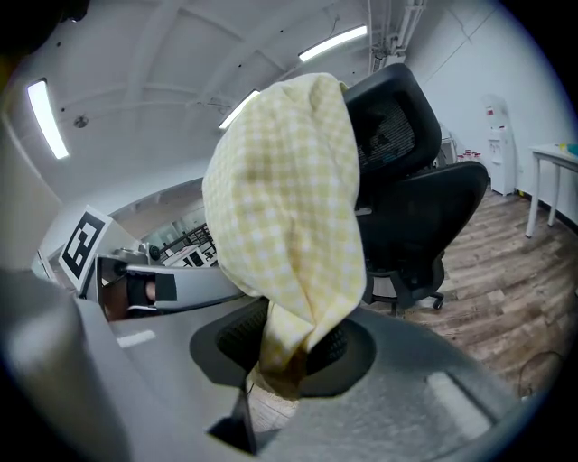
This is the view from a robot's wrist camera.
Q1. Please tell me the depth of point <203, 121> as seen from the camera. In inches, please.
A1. 106.5

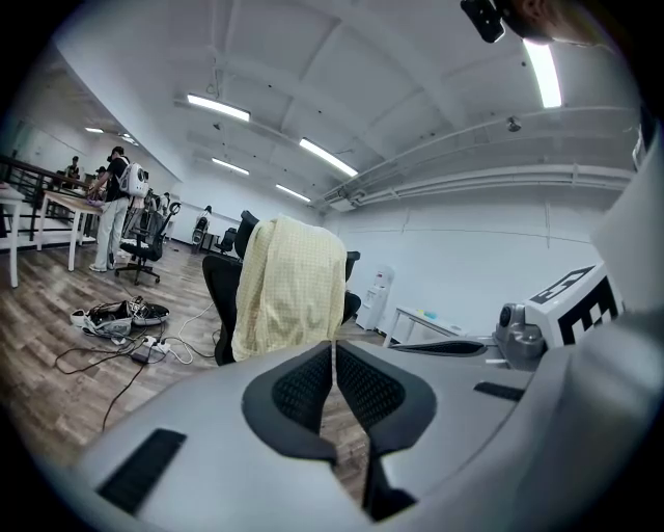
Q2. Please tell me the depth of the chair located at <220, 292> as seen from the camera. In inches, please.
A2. 17.0

